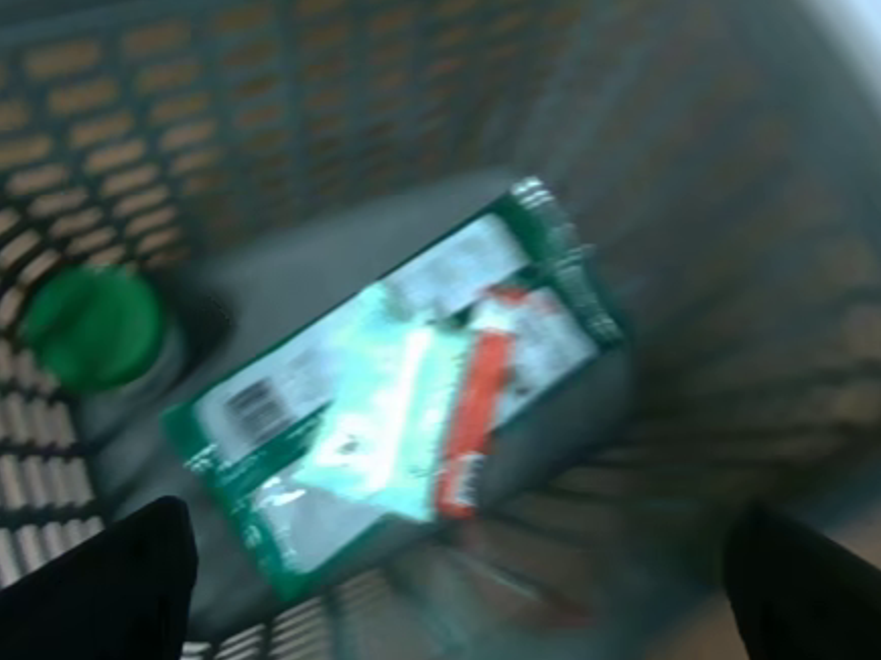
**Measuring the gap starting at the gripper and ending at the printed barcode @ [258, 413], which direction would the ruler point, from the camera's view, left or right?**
left

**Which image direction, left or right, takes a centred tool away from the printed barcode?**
right

